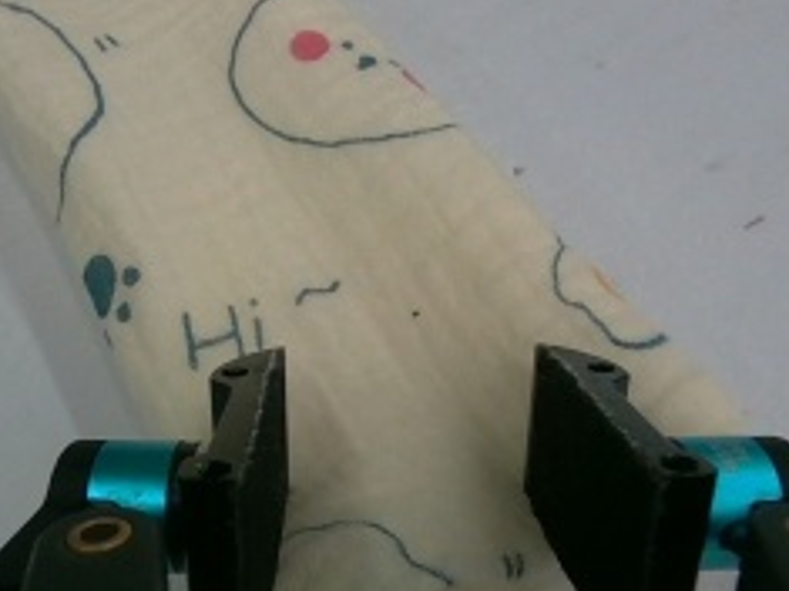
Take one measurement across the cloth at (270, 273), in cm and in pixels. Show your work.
True size ≈ 7.0 cm
Endpoints: (117, 359), (481, 155)
Size in pixels = √((481 - 117)² + (359 - 155)²) = 417 px
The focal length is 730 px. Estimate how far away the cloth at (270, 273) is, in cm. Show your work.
Distance from the camera = focal length × true size / size in pixels = 730 × 7.0 / 417 = 12.3 cm
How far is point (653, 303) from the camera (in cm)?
12.7
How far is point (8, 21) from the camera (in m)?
0.16
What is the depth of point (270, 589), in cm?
7.9
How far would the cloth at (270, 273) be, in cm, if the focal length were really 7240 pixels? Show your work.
Distance from the camera = focal length × true size / size in pixels = 7240 × 7.0 / 417 = 121.5 cm
